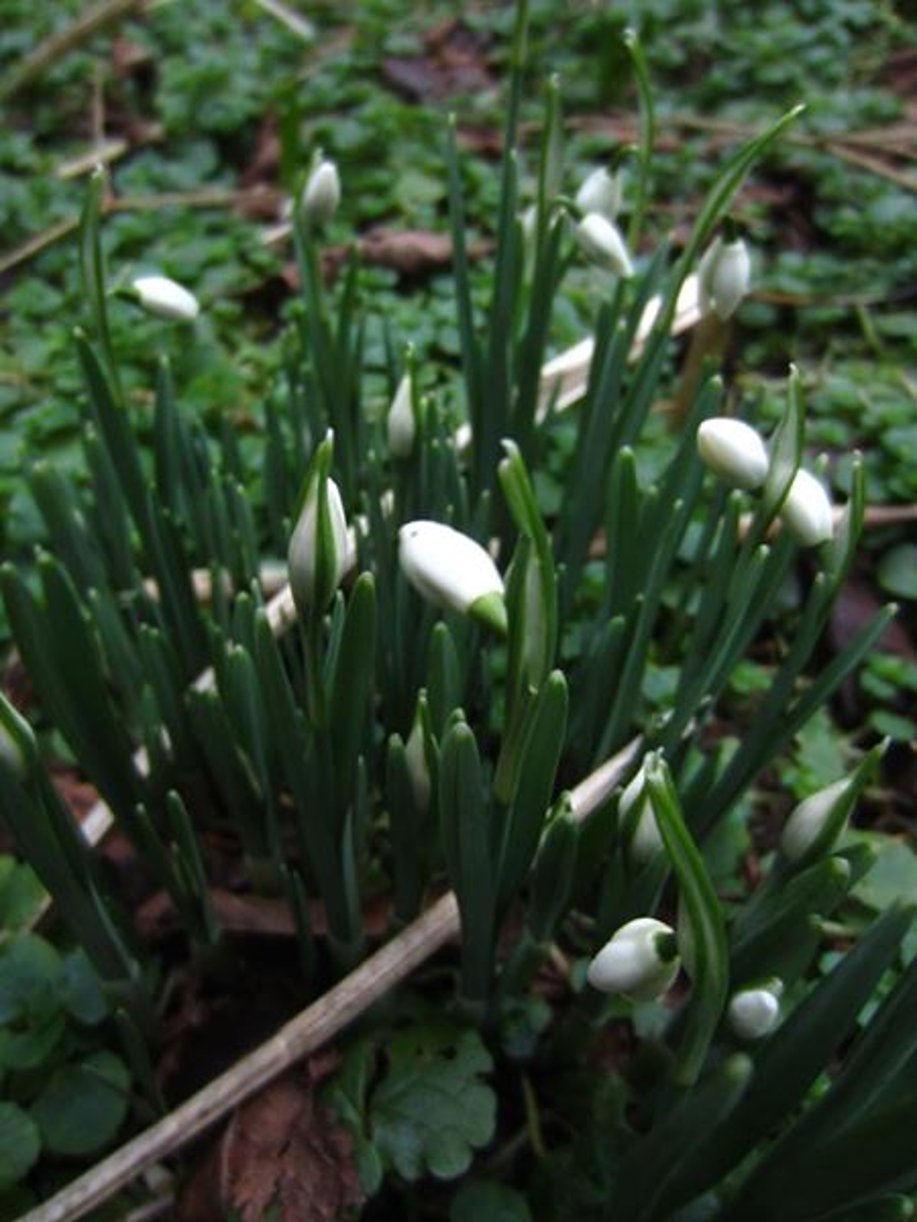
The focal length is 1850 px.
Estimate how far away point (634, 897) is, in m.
0.33
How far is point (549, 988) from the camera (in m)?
0.40
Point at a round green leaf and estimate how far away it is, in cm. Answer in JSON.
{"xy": [84, 1104], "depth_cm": 36.6}
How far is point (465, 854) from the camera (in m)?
0.32
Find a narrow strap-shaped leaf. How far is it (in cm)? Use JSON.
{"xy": [697, 921], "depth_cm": 28.5}
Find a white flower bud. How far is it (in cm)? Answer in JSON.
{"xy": [310, 550], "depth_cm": 30.2}
